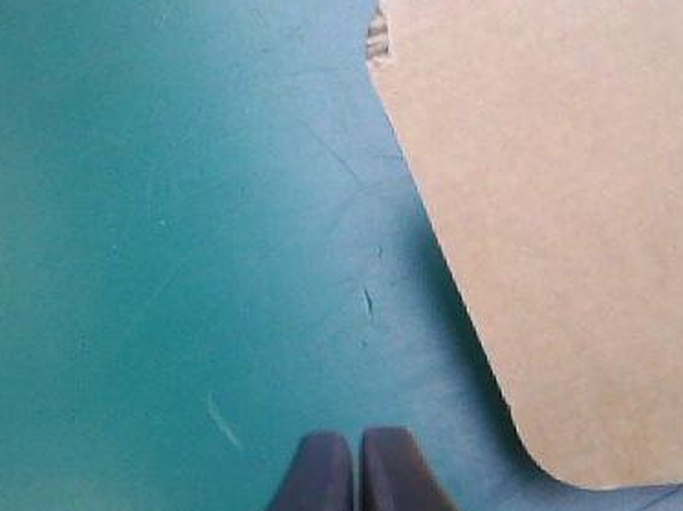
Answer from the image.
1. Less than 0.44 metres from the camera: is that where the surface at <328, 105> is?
yes
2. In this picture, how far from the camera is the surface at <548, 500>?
That's 24.5 centimetres.
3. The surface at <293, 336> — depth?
It's about 26.3 centimetres away.
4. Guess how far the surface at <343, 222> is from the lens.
Looks like 27.0 centimetres.
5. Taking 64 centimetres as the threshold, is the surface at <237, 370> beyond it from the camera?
no
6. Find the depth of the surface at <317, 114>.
The surface at <317, 114> sits about 28.0 centimetres away.
